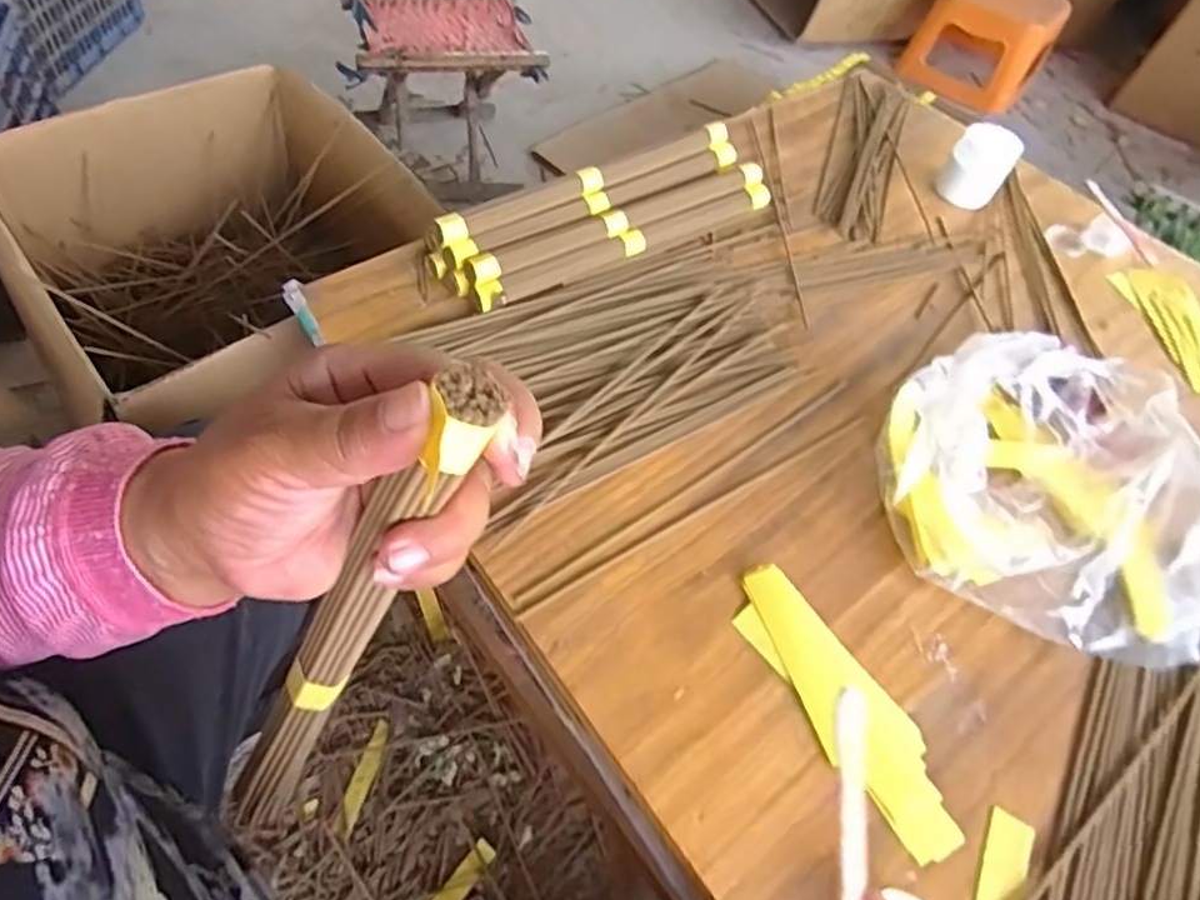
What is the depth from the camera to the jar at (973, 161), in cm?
75.2
